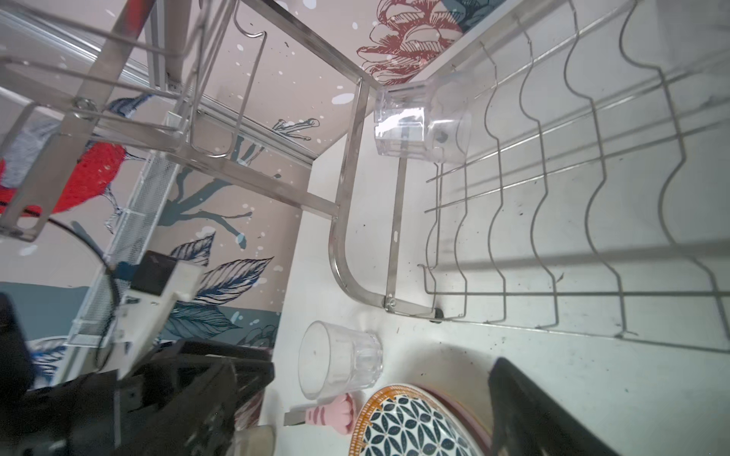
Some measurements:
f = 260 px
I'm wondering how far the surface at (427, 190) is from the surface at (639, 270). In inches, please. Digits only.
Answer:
8.9
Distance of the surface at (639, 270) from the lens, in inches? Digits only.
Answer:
7.0
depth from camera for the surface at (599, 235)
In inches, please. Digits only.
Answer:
7.9
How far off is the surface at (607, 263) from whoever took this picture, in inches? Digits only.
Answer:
7.6
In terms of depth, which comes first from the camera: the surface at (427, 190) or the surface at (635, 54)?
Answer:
surface at (635, 54)
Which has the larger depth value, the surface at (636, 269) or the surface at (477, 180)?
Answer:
surface at (477, 180)
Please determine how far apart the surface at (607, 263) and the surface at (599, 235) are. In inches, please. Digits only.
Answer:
0.8
